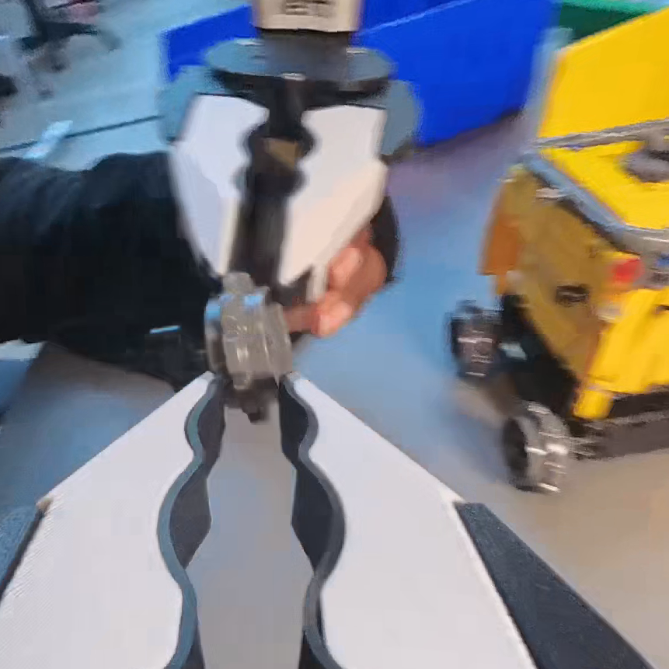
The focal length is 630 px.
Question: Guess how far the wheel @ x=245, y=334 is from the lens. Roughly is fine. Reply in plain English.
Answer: From where the picture was taken, the wheel @ x=245, y=334 is about 15 cm away.

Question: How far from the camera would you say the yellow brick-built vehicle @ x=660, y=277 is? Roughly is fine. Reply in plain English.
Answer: The distance between the lens and the yellow brick-built vehicle @ x=660, y=277 is 24 cm.

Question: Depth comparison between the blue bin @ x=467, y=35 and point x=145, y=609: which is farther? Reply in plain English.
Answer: Of the blue bin @ x=467, y=35 and point x=145, y=609, the one with the larger depth is the blue bin @ x=467, y=35.

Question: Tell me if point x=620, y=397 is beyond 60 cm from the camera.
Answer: No.

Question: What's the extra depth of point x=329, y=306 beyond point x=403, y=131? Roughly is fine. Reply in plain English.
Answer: With point x=403, y=131 set to zero depth, point x=329, y=306 sits at 4 cm.

